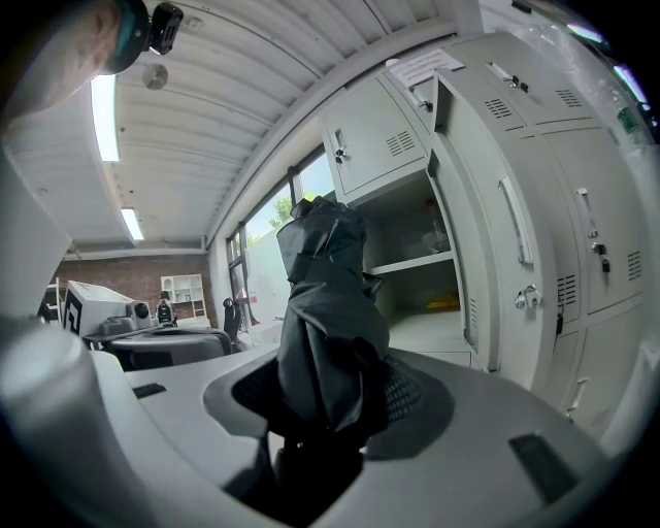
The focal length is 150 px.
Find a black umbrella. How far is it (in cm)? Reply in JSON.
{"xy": [335, 336], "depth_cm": 7.4}
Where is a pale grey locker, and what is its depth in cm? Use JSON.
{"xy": [372, 134], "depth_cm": 37.9}
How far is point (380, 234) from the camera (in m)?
0.645
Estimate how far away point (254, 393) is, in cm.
6.0
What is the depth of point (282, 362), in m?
0.074
